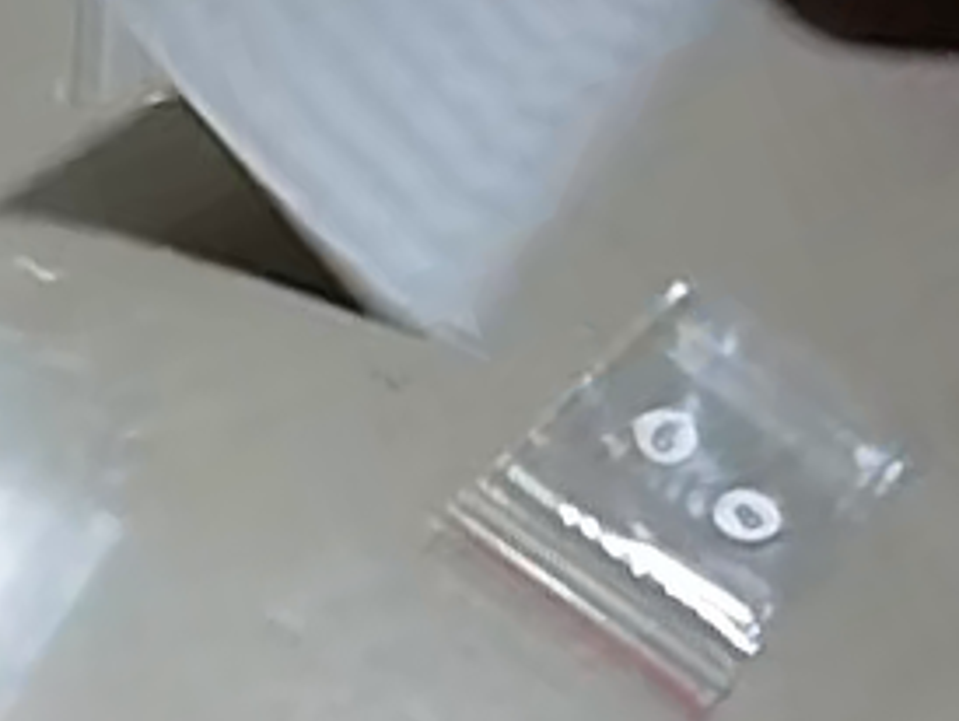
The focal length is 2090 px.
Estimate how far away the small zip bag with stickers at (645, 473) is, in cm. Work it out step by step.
Endpoints: (785, 347), (568, 616)
Physical span ≈ 5.4 cm
Span in pixels = √((785 - 568)² + (616 - 347)²) = 346 px
Depth = focal length · physical span / span in pixels = 2090 · 5.4 / 346 = 32.6 cm
